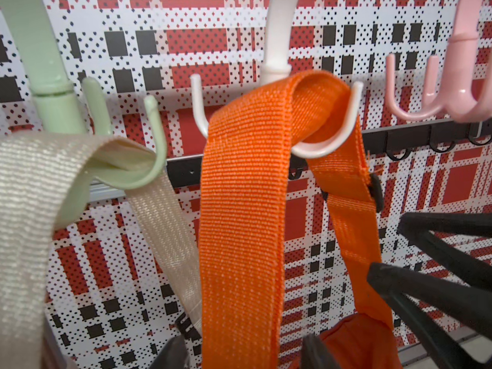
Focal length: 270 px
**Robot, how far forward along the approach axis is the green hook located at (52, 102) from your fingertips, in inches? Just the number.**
1.6

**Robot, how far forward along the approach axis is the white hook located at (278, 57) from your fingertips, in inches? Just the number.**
2.8

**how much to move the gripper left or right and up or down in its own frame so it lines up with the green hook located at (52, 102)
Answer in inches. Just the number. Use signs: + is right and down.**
-2.8, -2.9

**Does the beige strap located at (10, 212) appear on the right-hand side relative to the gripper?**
no

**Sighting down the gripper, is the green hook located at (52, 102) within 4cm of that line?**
no

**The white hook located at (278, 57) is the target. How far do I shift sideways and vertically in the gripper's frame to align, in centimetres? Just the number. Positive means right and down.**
1.7, -8.8

